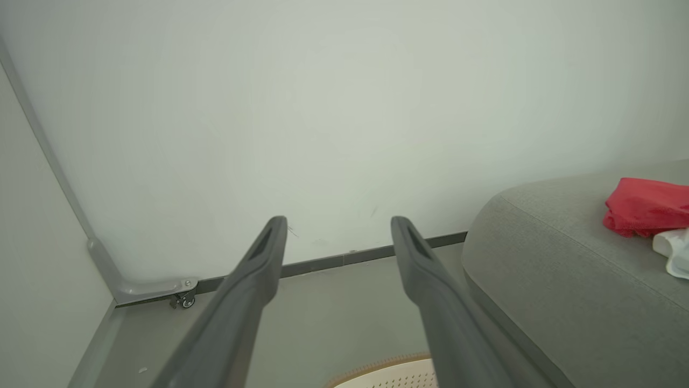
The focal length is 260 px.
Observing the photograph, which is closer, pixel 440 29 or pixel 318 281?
pixel 440 29

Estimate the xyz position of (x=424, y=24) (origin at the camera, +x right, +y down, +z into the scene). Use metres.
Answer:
(0.198, -0.449, 0.635)

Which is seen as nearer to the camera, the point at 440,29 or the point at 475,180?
the point at 440,29

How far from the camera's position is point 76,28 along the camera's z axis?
1.589 ft

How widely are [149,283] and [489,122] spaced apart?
1139mm

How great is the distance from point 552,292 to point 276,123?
699mm

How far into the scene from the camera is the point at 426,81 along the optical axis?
702 millimetres

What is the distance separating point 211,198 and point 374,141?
477 millimetres

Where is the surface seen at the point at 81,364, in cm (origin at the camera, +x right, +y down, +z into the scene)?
(-57.8, 35.0, 52.8)

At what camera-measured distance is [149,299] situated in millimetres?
750

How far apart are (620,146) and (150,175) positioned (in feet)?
5.50

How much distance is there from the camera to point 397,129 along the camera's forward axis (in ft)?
2.44

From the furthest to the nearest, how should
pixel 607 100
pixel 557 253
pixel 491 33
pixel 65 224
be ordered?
pixel 607 100, pixel 491 33, pixel 65 224, pixel 557 253

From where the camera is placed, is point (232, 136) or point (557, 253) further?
point (232, 136)

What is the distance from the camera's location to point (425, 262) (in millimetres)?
80

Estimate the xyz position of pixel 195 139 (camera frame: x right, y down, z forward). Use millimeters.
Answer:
(-365, -160, 628)

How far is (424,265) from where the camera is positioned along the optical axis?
0.258 feet

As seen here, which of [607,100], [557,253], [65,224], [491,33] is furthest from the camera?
[607,100]

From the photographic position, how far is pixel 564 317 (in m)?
0.45

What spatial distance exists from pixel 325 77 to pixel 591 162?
1.12 m

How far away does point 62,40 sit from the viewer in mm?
485

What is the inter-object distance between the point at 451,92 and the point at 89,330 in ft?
3.60

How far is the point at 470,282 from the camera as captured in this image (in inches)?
28.15
